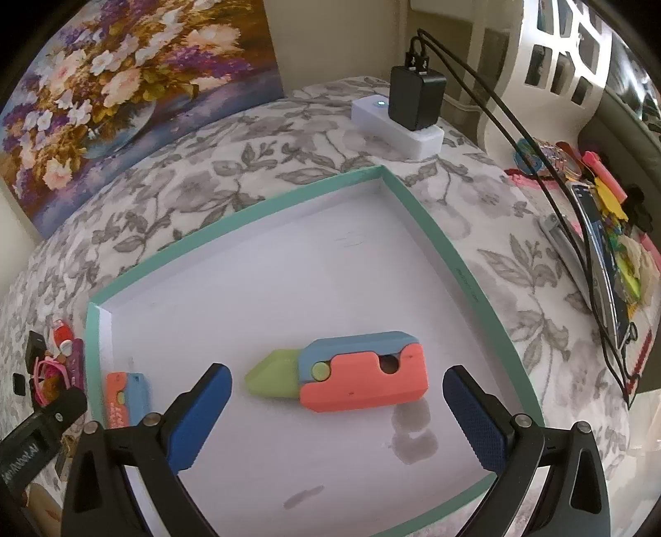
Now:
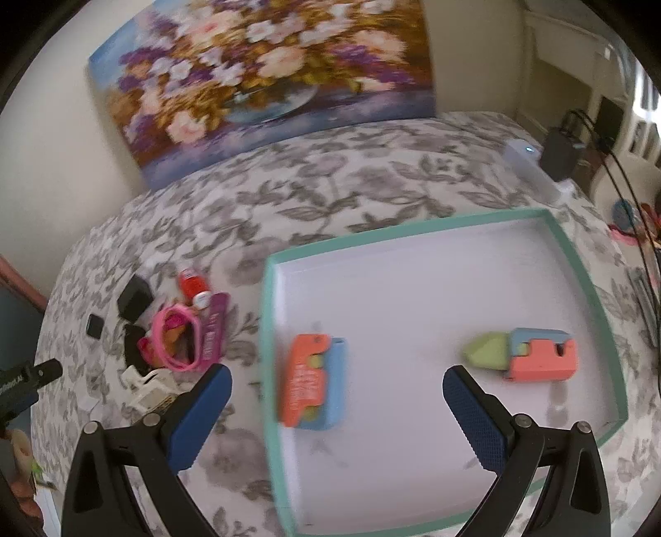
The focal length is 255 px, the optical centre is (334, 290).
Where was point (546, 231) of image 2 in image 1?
[389, 194]
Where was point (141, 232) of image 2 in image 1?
[37, 285]
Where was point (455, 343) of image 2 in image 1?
[244, 366]
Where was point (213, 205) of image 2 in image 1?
[77, 249]
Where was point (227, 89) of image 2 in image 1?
[82, 128]
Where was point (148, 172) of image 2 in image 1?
[37, 223]
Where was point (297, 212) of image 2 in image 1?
[124, 244]
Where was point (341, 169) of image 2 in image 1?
[168, 185]
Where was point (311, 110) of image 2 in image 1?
[154, 126]
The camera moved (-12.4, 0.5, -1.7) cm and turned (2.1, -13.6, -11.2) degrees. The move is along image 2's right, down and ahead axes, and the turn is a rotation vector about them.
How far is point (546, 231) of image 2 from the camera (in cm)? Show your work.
Match in image 1: (389, 194)
Lens distortion: too large to triangulate
Depth by eye ≈ 19.7 cm
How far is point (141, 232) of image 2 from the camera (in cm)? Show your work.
Match in image 1: (37, 285)
Lens distortion: too large to triangulate
Depth by eye ≈ 35.6 cm
